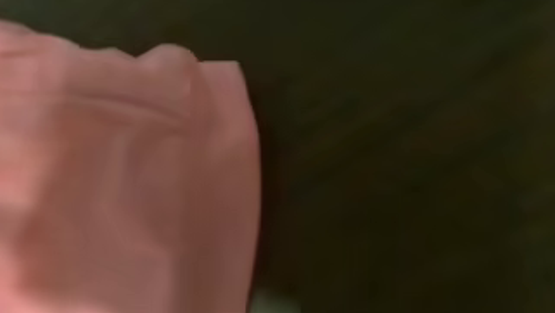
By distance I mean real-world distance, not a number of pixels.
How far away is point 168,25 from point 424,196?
2.67 inches

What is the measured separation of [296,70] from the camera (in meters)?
0.124

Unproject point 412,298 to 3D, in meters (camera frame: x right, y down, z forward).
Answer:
(0.026, 0.028, 0.117)

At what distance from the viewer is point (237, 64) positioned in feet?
0.410

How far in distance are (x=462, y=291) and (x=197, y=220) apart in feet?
0.175

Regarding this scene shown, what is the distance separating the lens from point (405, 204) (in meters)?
0.118

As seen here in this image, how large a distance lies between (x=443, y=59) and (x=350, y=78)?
18mm

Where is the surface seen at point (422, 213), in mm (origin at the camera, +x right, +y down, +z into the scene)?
(28, 11, 117)

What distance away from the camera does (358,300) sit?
0.119 m

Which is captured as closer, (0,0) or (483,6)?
(483,6)

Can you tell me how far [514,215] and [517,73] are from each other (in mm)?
27

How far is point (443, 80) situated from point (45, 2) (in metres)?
0.096

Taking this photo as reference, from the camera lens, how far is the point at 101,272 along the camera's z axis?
9.8 cm

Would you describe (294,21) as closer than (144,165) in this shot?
No

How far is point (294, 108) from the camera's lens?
0.404 ft

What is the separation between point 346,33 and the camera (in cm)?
12.2

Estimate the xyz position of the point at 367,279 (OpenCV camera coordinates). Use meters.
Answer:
(0.018, 0.025, 0.118)

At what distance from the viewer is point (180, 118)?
4.13 inches

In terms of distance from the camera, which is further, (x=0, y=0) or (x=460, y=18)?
(x=0, y=0)

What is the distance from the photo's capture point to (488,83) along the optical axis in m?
0.116

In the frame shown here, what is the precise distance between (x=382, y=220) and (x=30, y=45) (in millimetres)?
77
